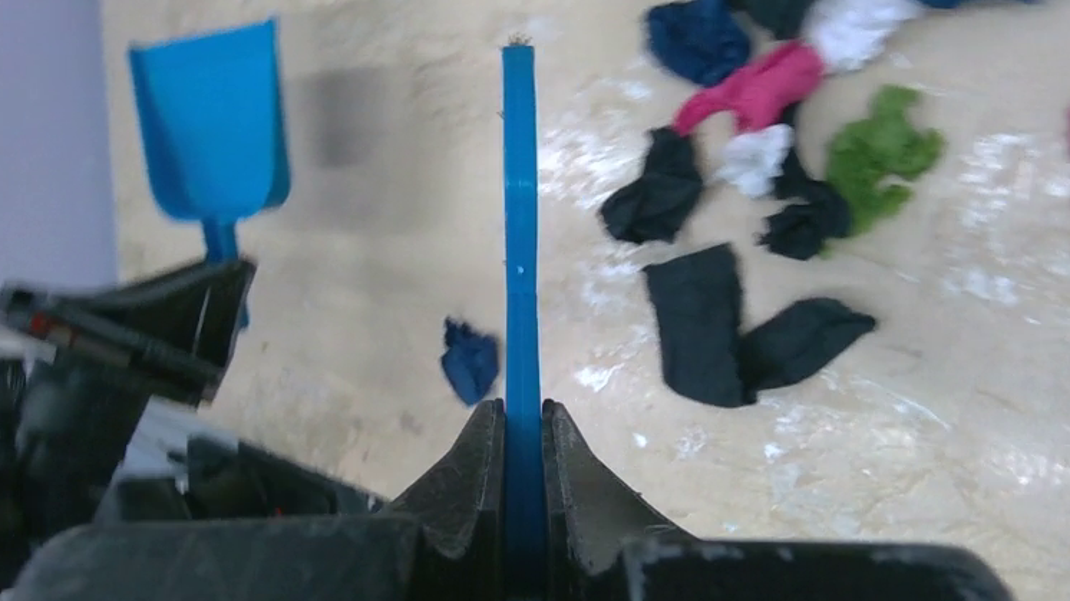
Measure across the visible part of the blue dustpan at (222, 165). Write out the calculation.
Real size ≈ 13.1 cm
Endpoints: (201, 36), (237, 255)
Apparent size = √((237 − 201)² + (255 − 36)²) = 222 px
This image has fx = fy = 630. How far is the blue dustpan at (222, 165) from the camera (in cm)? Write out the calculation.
Distance = focal length × real size / apparent size = 630 × 13.1 / 222 = 37.2 cm
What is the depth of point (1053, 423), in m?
0.276
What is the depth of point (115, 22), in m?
0.582
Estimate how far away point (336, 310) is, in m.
0.492
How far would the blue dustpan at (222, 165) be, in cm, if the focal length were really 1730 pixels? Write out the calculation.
Distance = focal length × real size / apparent size = 1730 × 13.1 / 222 = 102.1 cm
